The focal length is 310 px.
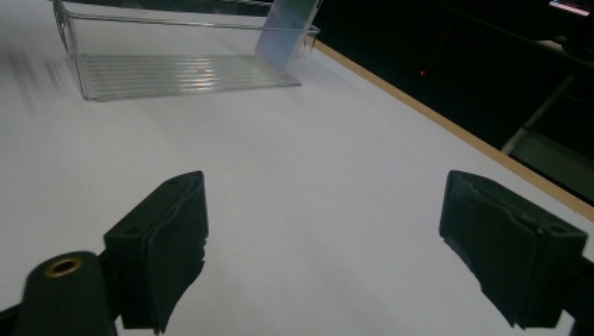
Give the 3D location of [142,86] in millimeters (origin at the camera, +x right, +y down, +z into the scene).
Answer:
(-155, -82, 305)

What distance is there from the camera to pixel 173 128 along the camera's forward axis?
0.268 m

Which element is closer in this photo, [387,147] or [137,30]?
[137,30]

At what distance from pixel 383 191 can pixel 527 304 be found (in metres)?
0.214

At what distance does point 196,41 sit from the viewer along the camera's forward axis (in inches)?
13.35

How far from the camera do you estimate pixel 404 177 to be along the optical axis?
1.003ft

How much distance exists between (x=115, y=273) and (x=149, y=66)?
1.089 feet

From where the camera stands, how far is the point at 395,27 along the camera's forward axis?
5.181ft

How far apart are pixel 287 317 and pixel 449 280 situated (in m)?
0.124

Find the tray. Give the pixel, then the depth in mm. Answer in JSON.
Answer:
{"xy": [174, 74], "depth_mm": 338}

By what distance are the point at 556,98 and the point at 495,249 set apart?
162.5 cm

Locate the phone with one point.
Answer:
(287, 32)

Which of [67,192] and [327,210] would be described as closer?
[67,192]

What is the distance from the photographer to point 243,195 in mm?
229

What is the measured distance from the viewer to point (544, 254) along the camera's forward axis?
6.3cm

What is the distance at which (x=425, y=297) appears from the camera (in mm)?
201

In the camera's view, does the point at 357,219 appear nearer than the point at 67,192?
No

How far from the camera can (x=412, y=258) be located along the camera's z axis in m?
0.224

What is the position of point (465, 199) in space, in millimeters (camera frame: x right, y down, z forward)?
(47, 9, 84)
